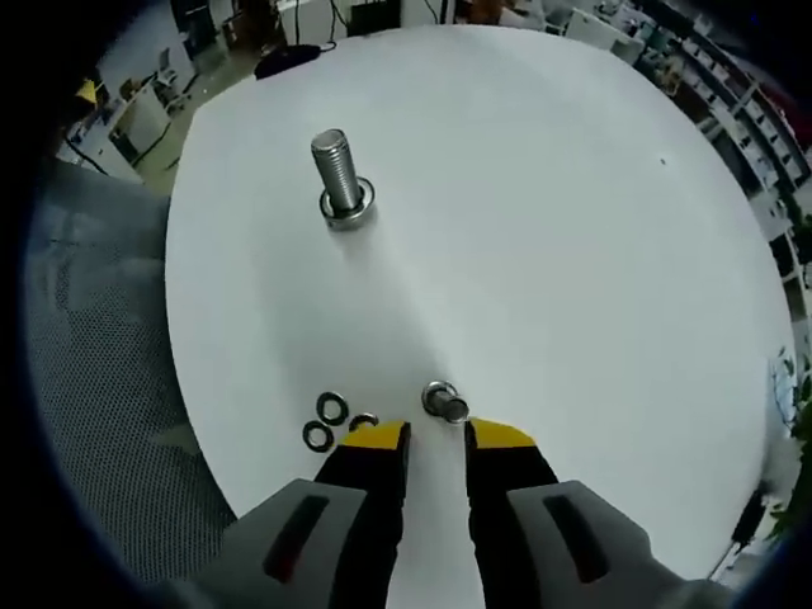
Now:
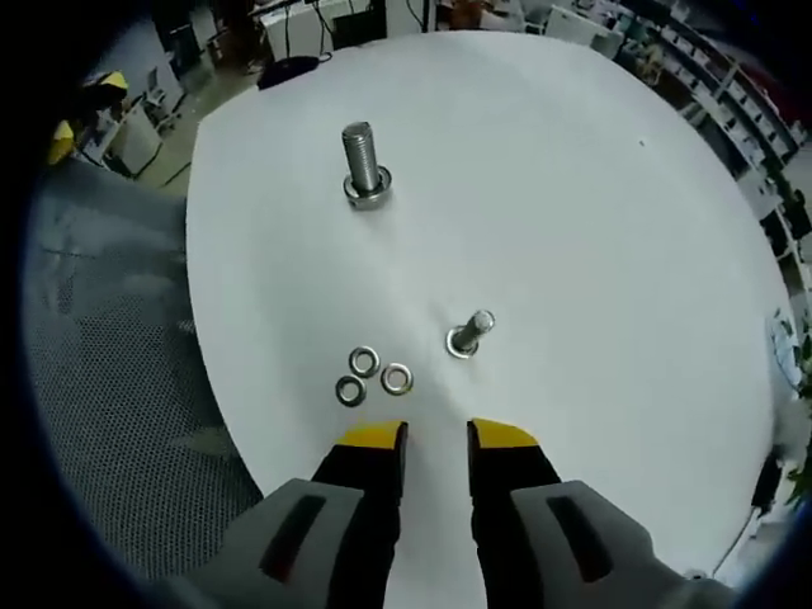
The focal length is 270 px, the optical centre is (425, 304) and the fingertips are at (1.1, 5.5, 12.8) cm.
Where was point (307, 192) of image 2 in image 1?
[285, 203]
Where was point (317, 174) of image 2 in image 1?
[302, 179]
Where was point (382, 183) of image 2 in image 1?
[363, 199]
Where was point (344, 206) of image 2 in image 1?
[321, 224]
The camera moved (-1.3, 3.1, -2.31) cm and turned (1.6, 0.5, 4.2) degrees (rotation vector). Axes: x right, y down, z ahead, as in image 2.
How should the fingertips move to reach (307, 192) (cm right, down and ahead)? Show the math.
In image 1: (285, 203)
Lens distortion: too large to triangulate
Depth by eye ≈ 20.2 cm
Right of the camera ≈ -10.2 cm
Down from the camera ≈ -9.7 cm
Offset = (right, down, depth) - fingertips = (-10.2, -9.7, 20.2) - (1.1, 5.5, 12.8) = (-11.3, -15.2, 7.4) cm
Between the fingers? no
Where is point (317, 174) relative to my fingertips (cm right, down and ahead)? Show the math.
In image 1: (302, 179)
Lens distortion: too large to triangulate
Depth by eye ≈ 20.8 cm
Right of the camera ≈ -9.7 cm
Down from the camera ≈ -11.7 cm
Offset = (right, down, depth) - fingertips = (-9.7, -11.7, 20.8) - (1.1, 5.5, 12.8) = (-10.8, -17.2, 8.0) cm
Between the fingers? no
